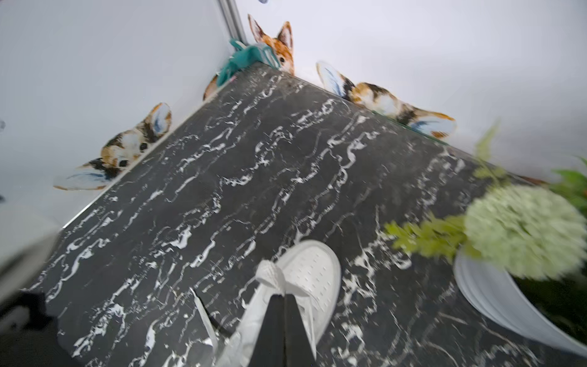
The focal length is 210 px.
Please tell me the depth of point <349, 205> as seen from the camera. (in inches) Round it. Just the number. 14
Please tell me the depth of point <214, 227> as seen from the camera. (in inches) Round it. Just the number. 15
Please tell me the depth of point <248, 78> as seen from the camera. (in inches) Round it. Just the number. 22
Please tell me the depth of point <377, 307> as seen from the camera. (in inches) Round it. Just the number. 11
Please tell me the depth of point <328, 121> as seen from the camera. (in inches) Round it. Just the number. 17
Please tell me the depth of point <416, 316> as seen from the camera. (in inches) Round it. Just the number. 11
